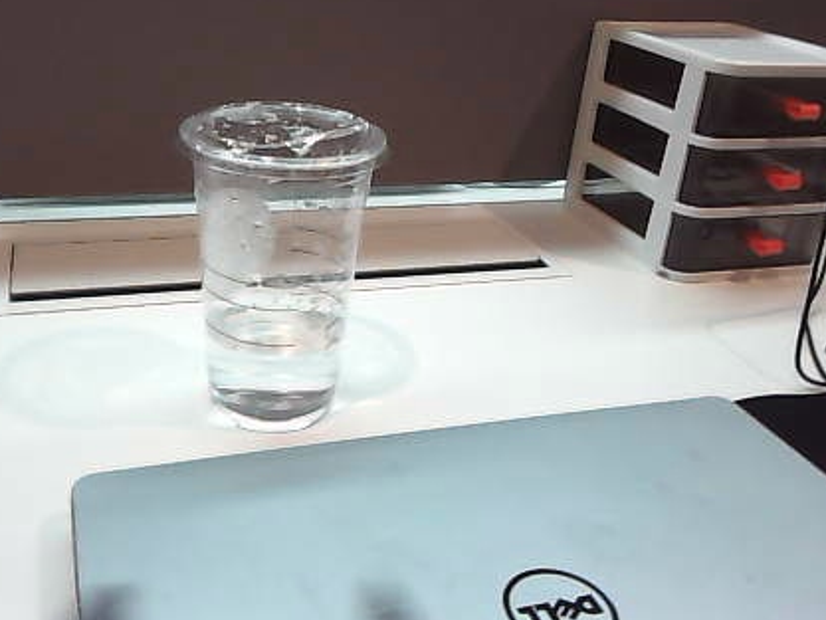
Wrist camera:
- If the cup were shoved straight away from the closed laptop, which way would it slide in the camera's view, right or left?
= left
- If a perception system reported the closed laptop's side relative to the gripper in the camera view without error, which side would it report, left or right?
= right
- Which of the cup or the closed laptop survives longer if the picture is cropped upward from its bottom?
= the cup
